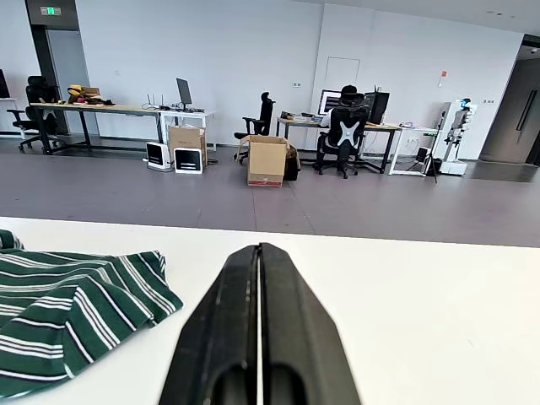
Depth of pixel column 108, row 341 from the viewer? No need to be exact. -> 212 millimetres
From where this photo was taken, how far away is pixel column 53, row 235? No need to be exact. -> 369 millimetres
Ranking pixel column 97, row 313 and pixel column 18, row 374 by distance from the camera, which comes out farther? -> pixel column 97, row 313
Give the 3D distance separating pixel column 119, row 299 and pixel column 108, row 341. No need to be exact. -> 38 millimetres
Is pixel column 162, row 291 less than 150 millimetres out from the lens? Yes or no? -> no
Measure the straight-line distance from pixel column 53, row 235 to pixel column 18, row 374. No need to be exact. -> 246 millimetres
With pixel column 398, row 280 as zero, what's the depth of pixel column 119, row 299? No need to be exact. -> -93 millimetres
